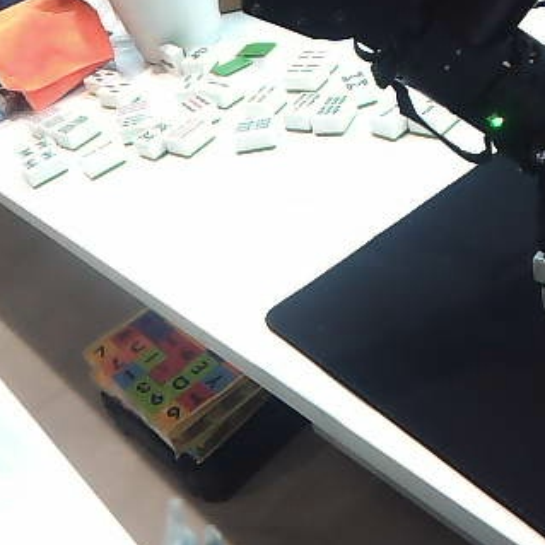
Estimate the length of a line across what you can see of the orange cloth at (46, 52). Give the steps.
True size ≈ 12.9 cm
Opposite edges: (15, 5), (71, 89)
Apparent size = √((71 - 15)² + (89 - 5)²) = 101 px
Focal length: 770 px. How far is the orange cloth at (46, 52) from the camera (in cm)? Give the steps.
Distance from the camera = focal length × true size / apparent size = 770 × 12.9 / 101 = 98.3 cm
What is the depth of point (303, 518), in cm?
129.1
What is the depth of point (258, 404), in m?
1.370
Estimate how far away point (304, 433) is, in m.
1.441
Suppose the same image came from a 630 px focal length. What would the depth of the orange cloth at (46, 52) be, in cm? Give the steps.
Distance from the camera = focal length × true size / apparent size = 630 × 12.9 / 101 = 80.5 cm
